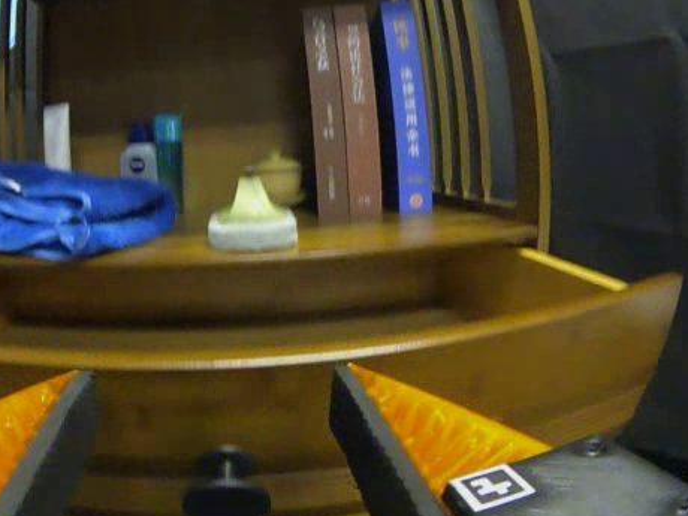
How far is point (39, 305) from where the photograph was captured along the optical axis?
1.335ft

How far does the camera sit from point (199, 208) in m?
0.628

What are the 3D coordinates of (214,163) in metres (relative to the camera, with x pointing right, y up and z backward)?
(-0.180, 0.151, -0.658)

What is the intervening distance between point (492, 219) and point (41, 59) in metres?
0.635

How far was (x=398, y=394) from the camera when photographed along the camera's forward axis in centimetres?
13.7

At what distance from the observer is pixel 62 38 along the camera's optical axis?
1.831 feet

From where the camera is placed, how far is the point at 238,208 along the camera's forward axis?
0.386 meters

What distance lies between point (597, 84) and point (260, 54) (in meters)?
0.661

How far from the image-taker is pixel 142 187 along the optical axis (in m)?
0.428

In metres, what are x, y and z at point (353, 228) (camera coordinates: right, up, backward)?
(0.010, 0.032, -0.472)

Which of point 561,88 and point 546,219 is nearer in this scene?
point 546,219

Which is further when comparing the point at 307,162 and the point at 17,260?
the point at 307,162

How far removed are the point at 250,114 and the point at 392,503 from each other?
2.113 ft

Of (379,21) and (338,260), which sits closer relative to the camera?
(338,260)

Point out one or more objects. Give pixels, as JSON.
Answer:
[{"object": "small pot", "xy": [275, 178]}, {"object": "countertop", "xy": [337, 235]}]

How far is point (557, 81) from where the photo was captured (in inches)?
35.34

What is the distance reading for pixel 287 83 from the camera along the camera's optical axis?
651 millimetres

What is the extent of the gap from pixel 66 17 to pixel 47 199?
429 millimetres
